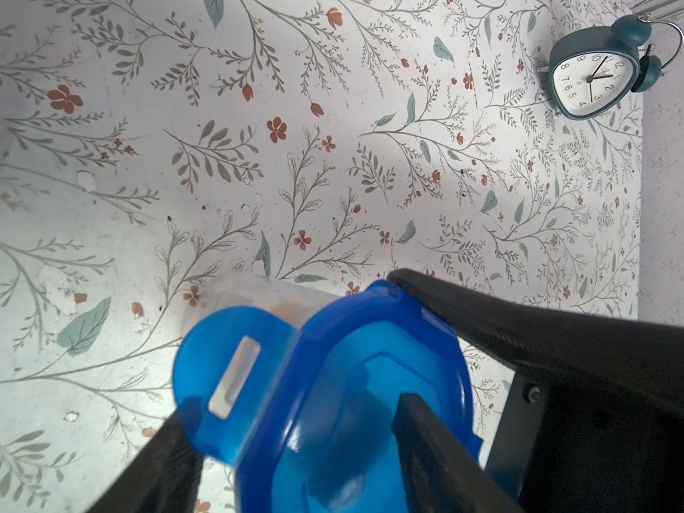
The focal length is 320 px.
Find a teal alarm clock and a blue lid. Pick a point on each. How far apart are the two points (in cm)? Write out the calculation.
Teal alarm clock: pixel (599, 69), depth ≈ 37.9 cm
Blue lid: pixel (308, 440), depth ≈ 9.5 cm
Difference in the image plane ≈ 41.4 cm
Depth difference = 37.9 - 9.5 = 28.4 cm
Straight-line distance = sqrt(difference in the image plane^2 + depth difference^2) = sqrt(41.4^2 + 28.4^2) = 50.2 cm
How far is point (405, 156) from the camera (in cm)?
28.8
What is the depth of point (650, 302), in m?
0.586
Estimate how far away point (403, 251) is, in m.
0.288
